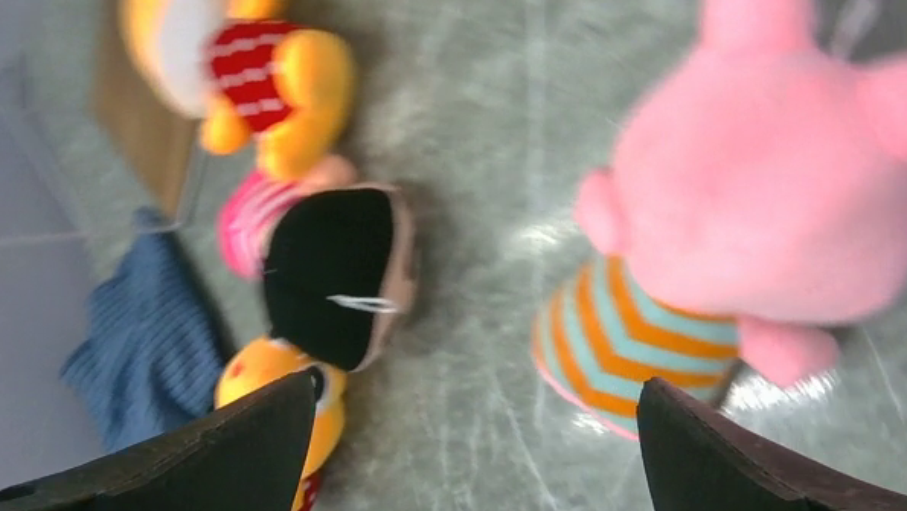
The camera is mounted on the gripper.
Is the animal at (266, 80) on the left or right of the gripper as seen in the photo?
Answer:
Left.
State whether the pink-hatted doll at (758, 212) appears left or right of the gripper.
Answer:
Right.
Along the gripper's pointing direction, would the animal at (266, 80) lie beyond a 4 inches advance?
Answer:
Yep.
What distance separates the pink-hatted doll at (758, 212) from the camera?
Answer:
7.7 inches.
